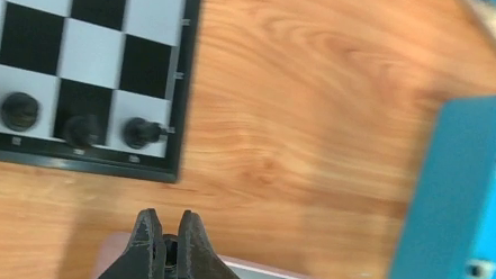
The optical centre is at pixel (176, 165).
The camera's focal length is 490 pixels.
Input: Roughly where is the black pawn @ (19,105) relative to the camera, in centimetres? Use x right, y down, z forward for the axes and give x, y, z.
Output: -7.7, -3.0, 23.8
